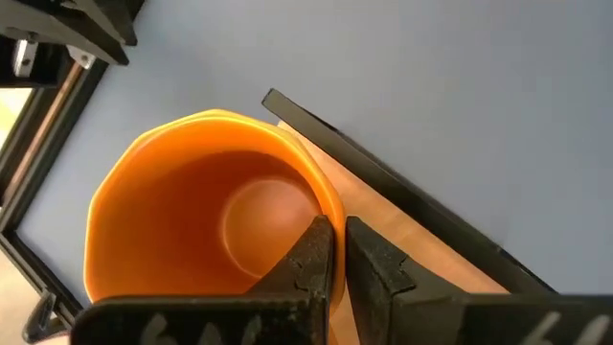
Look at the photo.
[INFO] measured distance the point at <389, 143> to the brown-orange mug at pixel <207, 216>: 22.5 cm.
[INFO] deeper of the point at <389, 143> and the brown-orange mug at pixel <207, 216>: The point at <389, 143>.
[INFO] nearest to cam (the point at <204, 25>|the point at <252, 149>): The point at <252, 149>.
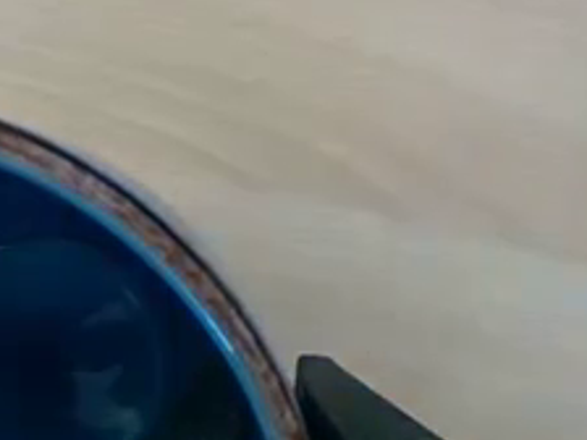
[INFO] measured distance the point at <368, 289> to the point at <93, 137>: 6.9 cm.
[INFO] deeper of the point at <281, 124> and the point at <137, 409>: The point at <281, 124>.
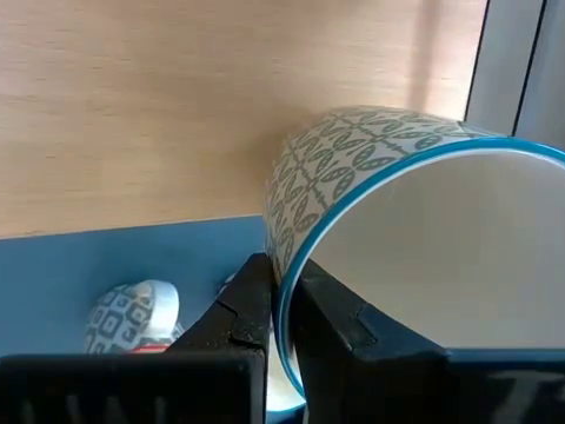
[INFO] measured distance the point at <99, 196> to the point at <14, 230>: 3.5 cm.
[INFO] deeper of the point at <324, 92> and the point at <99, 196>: The point at <324, 92>.
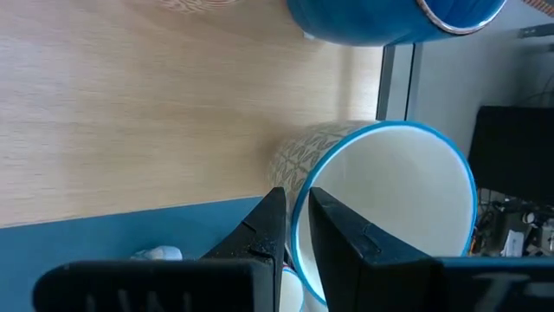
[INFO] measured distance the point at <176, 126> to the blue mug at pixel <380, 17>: 12.8 cm.
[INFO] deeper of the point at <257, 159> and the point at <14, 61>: The point at <257, 159>.
